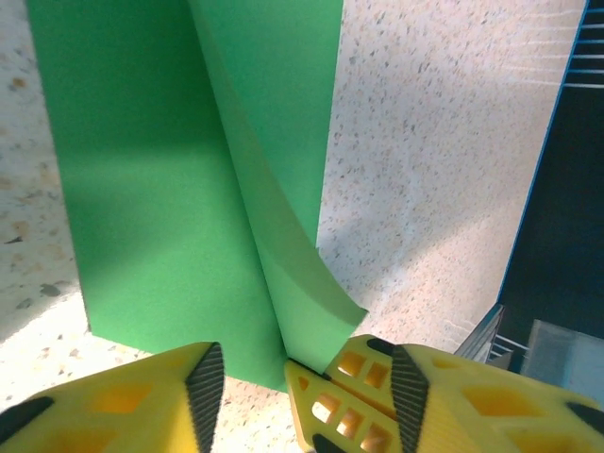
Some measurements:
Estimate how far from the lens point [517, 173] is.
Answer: Around 0.437 metres.
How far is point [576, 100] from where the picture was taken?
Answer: Estimated at 0.521 metres.
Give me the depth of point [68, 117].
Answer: 0.086 metres.
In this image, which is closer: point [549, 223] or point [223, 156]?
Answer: That would be point [223, 156].
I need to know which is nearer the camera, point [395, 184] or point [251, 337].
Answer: That would be point [251, 337].
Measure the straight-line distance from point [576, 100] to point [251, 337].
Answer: About 0.596 metres apart.
